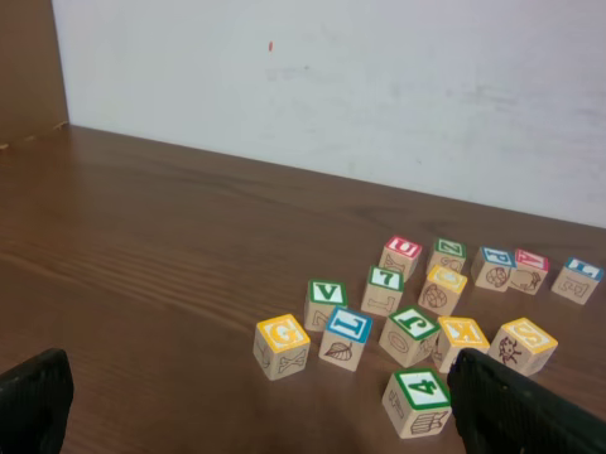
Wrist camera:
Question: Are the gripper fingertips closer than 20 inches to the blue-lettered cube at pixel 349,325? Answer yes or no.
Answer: Yes

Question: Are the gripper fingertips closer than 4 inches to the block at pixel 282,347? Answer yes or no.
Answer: No

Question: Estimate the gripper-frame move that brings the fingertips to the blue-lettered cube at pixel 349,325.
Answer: Right by 2.7 inches, down by 5.0 inches, forward by 6.7 inches

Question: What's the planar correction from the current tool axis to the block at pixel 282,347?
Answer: Right by 0.7 inches, down by 4.9 inches

